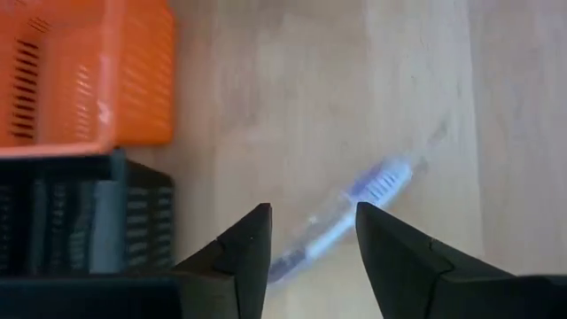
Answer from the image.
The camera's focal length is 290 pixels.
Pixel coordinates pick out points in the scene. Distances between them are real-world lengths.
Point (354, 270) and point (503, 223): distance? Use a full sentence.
A string stretched from point (354, 270) to point (503, 223) would measure 7.0 cm.
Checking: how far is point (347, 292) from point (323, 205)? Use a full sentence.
The real-world distance between point (347, 292) and point (323, 205) is approximately 4.5 cm.
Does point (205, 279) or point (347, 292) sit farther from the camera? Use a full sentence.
Comparing point (205, 279) with point (347, 292), the object at greater depth is point (347, 292).
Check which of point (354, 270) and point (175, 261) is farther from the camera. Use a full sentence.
Of point (354, 270) and point (175, 261), the more distant from the viewpoint is point (175, 261).
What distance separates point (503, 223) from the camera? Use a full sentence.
The range from the camera to point (503, 223) is 12.5 cm.
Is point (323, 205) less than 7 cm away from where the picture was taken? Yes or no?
No
